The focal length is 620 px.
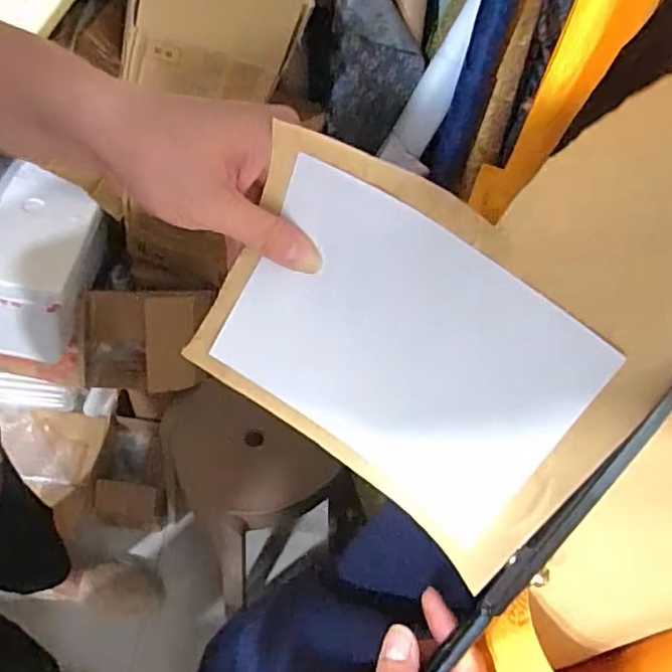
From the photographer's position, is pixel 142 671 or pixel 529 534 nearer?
pixel 529 534

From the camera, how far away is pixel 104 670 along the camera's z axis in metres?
1.14

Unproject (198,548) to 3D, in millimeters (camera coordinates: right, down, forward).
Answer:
(-281, 435, 1259)

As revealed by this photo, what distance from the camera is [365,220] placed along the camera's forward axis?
287 mm

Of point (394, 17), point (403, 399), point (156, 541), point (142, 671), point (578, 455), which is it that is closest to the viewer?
point (578, 455)

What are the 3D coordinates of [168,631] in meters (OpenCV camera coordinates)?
(-0.321, 0.566, 1.180)

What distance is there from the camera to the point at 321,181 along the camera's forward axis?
0.28 metres

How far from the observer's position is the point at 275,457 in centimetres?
96.3

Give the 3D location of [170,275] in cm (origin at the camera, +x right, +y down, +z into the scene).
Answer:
(-28.2, -10.4, 104.9)

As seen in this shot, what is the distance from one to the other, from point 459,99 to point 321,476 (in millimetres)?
646

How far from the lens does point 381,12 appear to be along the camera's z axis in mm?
950

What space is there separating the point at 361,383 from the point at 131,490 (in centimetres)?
105.3

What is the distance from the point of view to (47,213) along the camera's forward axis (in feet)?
3.07

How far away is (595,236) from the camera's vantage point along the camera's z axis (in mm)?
223

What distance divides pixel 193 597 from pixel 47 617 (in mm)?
271

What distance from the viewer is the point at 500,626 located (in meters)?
0.32

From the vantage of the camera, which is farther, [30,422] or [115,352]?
[30,422]

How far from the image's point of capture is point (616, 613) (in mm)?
307

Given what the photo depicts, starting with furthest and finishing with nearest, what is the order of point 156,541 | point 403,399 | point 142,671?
point 156,541
point 142,671
point 403,399

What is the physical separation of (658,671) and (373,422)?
0.20 m

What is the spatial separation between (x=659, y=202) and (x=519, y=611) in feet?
0.69

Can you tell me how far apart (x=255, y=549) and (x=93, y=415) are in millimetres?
425
